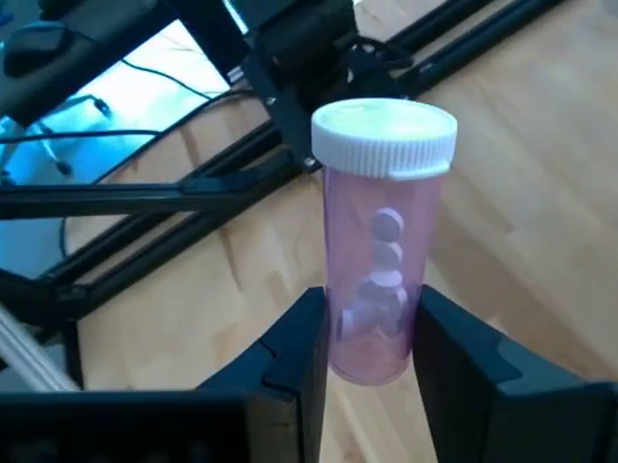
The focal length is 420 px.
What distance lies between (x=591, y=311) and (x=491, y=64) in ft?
0.836

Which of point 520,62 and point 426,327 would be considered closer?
point 426,327

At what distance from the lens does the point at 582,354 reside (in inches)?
10.54

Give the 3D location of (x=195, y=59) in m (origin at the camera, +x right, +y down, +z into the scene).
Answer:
(-0.165, -0.249, 0.610)

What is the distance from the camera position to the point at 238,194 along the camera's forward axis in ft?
1.379

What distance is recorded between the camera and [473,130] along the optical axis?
1.233 feet

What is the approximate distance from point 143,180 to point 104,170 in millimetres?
74

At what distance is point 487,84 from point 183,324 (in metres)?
0.375

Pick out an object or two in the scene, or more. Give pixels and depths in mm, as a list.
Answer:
- pink medicine bottle (377, 278): 88 mm

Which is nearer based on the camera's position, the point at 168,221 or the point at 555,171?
the point at 555,171

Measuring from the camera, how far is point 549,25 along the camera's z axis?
397 mm

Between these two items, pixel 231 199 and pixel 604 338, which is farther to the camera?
pixel 231 199

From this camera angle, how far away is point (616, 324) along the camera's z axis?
0.267 meters

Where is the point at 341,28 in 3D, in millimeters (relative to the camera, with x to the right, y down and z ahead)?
(27, -165, 336)

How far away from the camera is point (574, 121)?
1.124ft

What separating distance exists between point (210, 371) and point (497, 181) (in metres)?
0.299

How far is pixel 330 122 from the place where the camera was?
0.079 meters

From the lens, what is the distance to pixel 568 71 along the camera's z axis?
1.201 feet
